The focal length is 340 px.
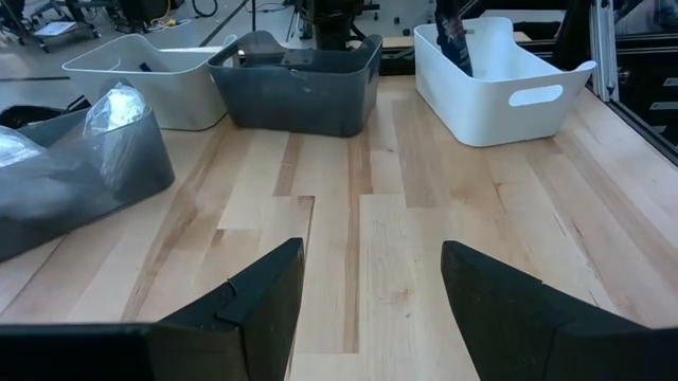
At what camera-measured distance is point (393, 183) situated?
1.139 feet

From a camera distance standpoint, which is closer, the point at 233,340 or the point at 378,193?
the point at 233,340

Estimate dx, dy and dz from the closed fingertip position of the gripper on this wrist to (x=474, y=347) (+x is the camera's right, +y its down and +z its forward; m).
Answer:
(0.023, 0.020, -0.024)

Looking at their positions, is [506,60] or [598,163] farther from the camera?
[506,60]

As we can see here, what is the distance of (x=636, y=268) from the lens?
0.840 ft

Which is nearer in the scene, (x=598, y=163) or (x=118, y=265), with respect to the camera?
(x=118, y=265)

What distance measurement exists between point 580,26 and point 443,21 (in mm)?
240

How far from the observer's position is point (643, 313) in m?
0.229

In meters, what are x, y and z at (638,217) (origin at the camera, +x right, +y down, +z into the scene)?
(0.256, 0.021, 0.293)

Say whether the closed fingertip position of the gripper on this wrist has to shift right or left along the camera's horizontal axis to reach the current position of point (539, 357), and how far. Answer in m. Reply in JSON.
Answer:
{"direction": "right", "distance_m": 0.026}

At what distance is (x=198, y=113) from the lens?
43.2cm

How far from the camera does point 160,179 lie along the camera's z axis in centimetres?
35.3

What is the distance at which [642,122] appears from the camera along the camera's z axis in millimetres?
404

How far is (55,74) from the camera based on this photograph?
2798 millimetres

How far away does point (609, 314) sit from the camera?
0.204ft

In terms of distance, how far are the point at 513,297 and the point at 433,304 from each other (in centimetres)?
18.7

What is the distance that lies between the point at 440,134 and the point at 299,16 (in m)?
0.287

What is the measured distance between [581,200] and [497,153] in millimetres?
93

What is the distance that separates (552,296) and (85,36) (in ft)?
14.886

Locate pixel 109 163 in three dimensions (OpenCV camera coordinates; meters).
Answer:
(-0.215, -0.028, 0.314)

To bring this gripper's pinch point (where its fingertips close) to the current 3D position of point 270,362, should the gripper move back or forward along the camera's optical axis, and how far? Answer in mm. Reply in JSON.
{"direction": "back", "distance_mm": 35}

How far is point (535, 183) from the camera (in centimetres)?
33.4

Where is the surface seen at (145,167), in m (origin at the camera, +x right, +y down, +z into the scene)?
(-0.194, -0.026, 0.337)

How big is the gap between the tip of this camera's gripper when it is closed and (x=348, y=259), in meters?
0.173

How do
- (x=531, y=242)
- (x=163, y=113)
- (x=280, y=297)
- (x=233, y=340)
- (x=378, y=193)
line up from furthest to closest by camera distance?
(x=163, y=113) → (x=378, y=193) → (x=531, y=242) → (x=280, y=297) → (x=233, y=340)

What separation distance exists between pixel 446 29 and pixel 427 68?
2.31 inches

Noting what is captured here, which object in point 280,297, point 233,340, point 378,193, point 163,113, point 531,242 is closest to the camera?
point 233,340
